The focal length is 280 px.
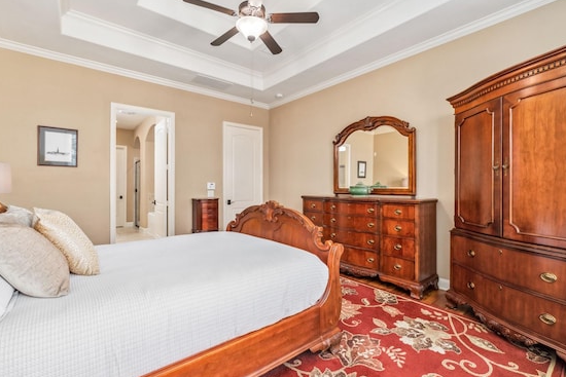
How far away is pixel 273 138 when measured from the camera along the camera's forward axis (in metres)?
5.50

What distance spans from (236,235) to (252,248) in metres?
0.53

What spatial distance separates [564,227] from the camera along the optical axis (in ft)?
5.94

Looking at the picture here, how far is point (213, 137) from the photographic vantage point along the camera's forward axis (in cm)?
476

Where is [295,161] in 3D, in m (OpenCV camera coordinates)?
(0.23, -0.48, 5.02)

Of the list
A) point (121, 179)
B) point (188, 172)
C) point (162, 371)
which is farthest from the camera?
point (121, 179)

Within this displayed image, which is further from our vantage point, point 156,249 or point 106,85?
point 106,85

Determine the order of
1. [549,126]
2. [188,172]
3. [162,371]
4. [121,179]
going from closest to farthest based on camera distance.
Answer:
[162,371]
[549,126]
[188,172]
[121,179]

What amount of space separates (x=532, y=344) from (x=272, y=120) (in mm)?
4746

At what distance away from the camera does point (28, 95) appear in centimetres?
318

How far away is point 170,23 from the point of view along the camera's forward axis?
10.3 ft

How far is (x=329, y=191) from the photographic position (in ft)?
14.5

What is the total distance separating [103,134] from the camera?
368cm

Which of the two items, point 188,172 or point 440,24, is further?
point 188,172

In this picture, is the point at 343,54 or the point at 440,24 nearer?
the point at 440,24

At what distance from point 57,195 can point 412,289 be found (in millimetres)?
4323

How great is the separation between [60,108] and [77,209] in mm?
1292

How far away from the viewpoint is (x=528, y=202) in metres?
2.00

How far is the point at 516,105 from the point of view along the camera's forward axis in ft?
6.79

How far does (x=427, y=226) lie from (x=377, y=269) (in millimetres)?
737

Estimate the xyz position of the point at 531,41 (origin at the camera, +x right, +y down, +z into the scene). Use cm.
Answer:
(225, -134, 259)

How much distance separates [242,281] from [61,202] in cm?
328

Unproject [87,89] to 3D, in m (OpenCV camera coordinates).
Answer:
(-2.59, -1.31, 3.57)
